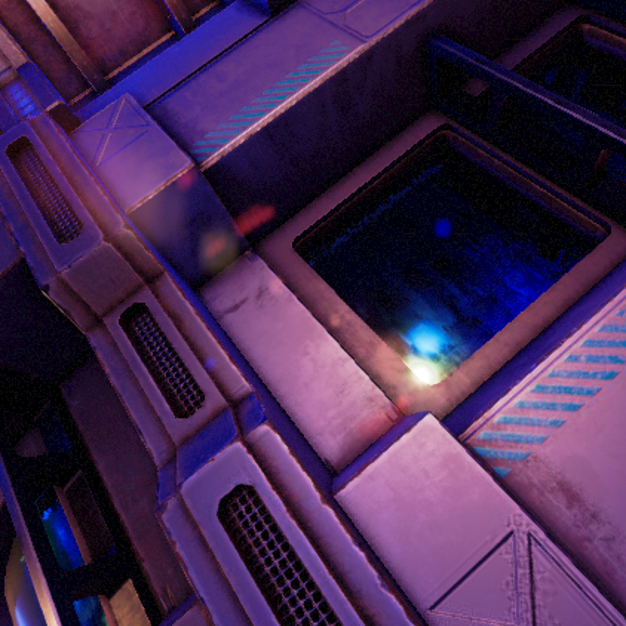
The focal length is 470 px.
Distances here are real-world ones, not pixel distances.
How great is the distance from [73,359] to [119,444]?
514mm

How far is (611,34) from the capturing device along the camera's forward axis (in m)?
2.90

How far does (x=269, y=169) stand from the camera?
2512 millimetres

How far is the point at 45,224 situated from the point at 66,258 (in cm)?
24

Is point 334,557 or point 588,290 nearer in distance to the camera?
point 334,557

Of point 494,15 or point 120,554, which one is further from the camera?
point 494,15

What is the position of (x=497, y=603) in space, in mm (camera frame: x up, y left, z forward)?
(-734, -467, 1217)

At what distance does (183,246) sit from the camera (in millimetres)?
2350

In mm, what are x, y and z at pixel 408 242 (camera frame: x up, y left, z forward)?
(404, -545, 2710)

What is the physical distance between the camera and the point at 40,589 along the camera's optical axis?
1773mm

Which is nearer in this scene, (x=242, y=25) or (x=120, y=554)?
(x=120, y=554)

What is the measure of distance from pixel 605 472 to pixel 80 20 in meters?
3.55

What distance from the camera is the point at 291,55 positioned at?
2.54m

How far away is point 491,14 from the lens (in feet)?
8.97

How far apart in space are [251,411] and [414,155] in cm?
202

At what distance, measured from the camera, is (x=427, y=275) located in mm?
2595

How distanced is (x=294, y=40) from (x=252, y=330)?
5.30ft

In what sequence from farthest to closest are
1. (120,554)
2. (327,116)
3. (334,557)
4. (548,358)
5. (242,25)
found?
(242,25), (327,116), (120,554), (548,358), (334,557)

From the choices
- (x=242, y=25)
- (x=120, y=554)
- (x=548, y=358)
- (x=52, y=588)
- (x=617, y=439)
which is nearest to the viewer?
(x=617, y=439)

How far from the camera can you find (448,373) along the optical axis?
2344 mm

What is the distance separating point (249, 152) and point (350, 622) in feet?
6.72

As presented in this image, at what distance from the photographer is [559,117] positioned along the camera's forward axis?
221 cm

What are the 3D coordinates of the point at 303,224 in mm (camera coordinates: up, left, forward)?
(507, 57, 2709)
